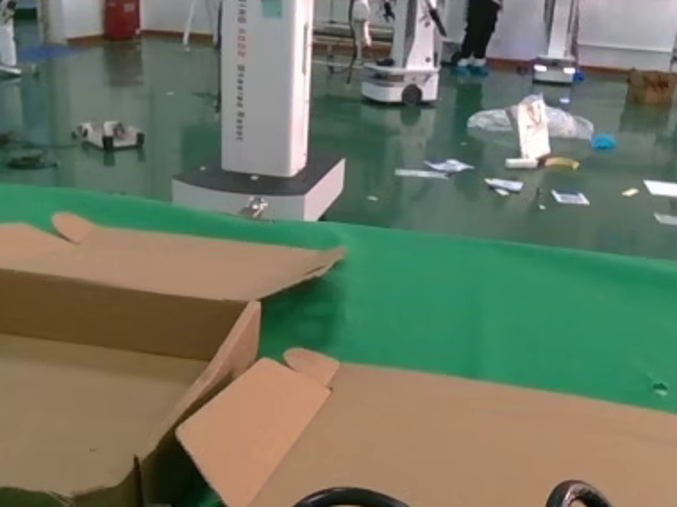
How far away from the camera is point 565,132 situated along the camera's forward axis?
4649 mm

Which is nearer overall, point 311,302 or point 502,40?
point 311,302

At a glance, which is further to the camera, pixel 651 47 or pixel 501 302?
pixel 651 47

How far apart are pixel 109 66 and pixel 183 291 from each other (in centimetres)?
615.0

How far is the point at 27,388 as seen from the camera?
47.3 centimetres

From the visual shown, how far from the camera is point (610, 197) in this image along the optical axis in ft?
11.751

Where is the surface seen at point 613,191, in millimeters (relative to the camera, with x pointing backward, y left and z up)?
(-3649, -1460, 327)

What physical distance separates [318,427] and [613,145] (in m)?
4.704

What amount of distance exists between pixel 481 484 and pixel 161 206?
566 mm

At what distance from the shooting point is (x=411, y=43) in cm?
542.0

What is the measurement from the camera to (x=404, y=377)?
48.6 cm

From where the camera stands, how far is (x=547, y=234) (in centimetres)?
302.3

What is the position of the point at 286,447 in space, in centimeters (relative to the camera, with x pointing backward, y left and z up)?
(-36.7, 2.7, -10.0)

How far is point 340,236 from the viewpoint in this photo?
0.765m

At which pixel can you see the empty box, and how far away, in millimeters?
[4, 407], 451 millimeters

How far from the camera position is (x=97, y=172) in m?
3.664

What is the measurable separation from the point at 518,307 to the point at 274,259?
0.236 meters
